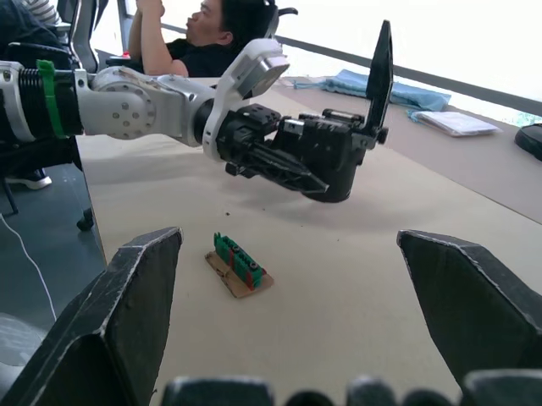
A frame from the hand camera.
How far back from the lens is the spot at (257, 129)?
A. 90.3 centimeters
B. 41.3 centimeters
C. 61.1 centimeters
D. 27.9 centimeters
D
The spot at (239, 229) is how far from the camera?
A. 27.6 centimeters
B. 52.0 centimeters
A
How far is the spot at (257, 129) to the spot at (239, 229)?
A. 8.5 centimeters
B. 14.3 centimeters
A
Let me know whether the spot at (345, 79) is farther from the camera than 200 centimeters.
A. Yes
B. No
B
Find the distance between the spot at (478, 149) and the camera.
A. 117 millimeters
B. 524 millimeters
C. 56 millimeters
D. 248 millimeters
B
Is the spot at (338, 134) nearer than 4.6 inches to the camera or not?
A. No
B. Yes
A
